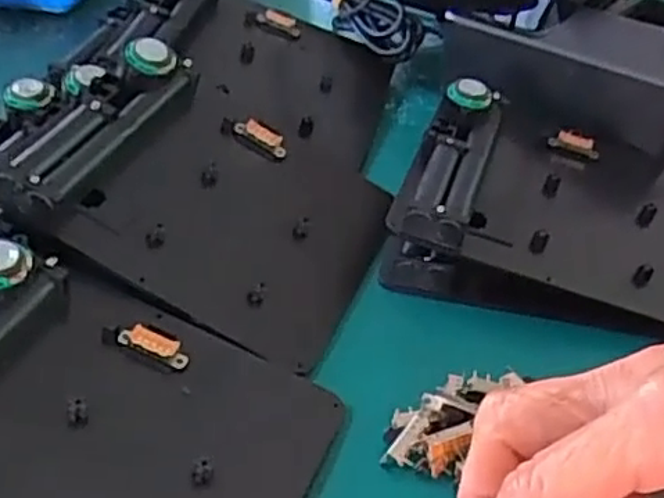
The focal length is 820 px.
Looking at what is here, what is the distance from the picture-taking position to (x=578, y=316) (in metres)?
0.313

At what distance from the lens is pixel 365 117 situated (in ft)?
1.402

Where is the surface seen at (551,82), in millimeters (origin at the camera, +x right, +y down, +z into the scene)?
(105, -80, 387)

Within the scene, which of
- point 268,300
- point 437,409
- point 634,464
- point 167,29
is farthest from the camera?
point 167,29

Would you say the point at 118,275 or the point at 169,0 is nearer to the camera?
the point at 118,275

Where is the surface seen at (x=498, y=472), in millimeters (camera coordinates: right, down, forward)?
(46, 62, 225)

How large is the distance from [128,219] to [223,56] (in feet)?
0.480

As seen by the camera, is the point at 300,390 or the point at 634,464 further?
the point at 300,390

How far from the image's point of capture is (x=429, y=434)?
0.264 metres

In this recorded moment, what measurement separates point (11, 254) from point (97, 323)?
0.037 meters

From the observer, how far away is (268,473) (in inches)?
10.36

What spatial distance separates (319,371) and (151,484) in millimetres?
70

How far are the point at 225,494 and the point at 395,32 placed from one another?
0.278 metres

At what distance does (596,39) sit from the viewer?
392 millimetres

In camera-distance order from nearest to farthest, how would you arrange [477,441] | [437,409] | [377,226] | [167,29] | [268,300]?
[477,441], [437,409], [268,300], [377,226], [167,29]

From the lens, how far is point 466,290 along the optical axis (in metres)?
0.320

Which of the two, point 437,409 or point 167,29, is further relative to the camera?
point 167,29

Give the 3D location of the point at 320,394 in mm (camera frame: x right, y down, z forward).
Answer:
(-4, 50, 287)

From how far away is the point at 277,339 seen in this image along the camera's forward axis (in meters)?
0.303

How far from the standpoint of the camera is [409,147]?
1.339 ft

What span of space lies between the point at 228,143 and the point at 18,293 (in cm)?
11.6

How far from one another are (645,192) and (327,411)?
0.677 ft

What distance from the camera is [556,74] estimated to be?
0.387 metres
